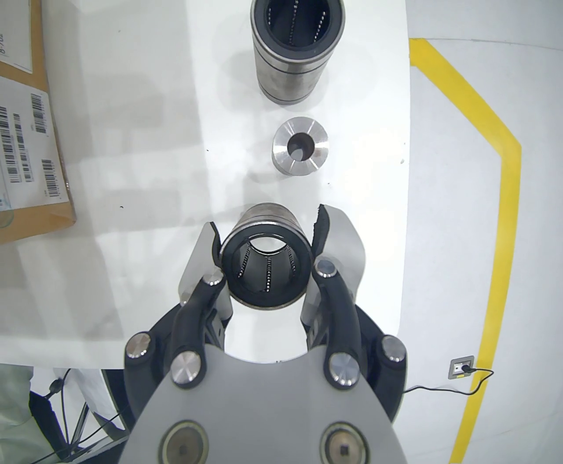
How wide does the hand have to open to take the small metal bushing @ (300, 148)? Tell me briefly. My estimate is 37mm.
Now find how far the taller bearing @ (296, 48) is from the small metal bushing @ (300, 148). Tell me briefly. Around 55mm.
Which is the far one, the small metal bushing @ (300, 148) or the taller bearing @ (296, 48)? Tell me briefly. The small metal bushing, I'd say.
